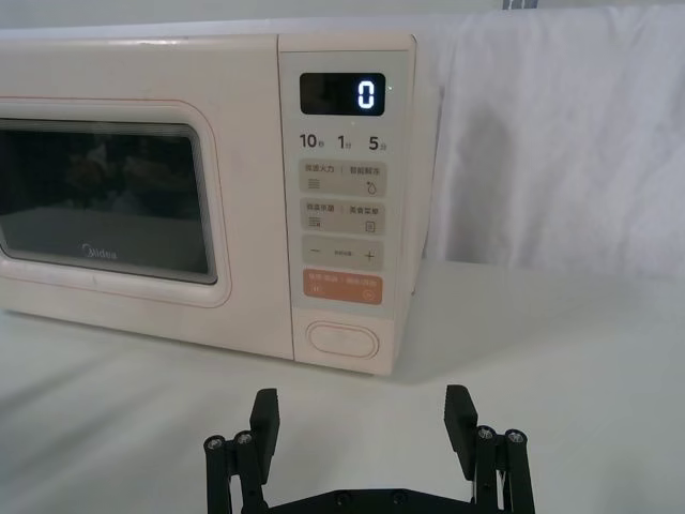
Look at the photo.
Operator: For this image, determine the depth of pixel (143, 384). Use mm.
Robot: 337 mm
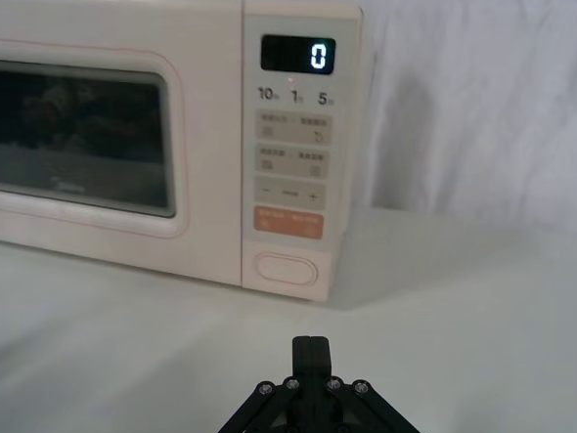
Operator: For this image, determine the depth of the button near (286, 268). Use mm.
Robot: 340 mm
